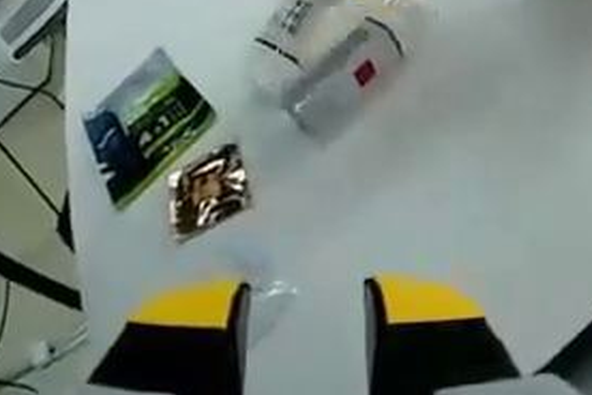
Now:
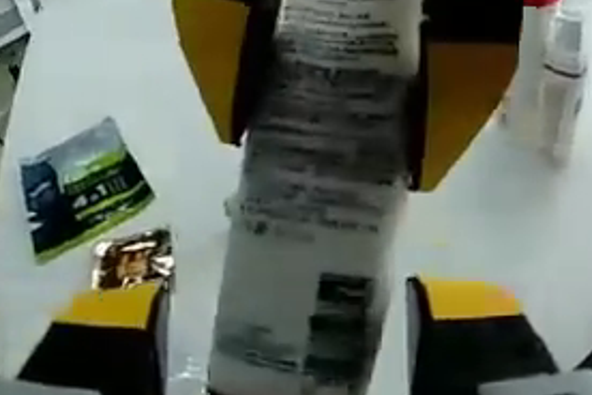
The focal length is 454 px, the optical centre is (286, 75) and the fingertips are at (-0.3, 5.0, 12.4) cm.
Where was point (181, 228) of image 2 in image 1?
[247, 136]
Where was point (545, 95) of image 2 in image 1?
out of view
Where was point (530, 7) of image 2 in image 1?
out of view
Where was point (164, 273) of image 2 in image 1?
[238, 188]
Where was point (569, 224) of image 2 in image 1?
out of view
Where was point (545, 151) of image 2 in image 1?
out of view
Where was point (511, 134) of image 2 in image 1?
out of view
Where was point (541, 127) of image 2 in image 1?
out of view
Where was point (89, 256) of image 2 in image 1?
[164, 190]
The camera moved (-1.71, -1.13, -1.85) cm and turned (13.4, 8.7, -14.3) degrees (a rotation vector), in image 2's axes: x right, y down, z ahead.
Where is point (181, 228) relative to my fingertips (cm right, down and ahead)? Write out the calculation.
Same point in image 1: (247, 136)
Lens distortion: too large to triangulate
Estimated depth ≈ 32.1 cm
Right of the camera ≈ -7.9 cm
Down from the camera ≈ 11.5 cm
Offset = (right, down, depth) - fingertips = (-7.9, 11.5, 32.1) - (-0.3, 5.0, 12.4) = (-7.6, 6.5, 19.7) cm
Is that point where the fingertips would close? no
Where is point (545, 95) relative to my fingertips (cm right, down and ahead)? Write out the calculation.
Same point in image 1: out of view, so can't triangulate
Estimated depth ≈ 27.0 cm
Right of the camera ≈ 17.5 cm
Down from the camera ≈ 1.3 cm
Offset = (right, down, depth) - fingertips = (17.5, 1.3, 27.0) - (-0.3, 5.0, 12.4) = (17.8, -3.7, 14.6) cm
Is that point where the fingertips would close? no
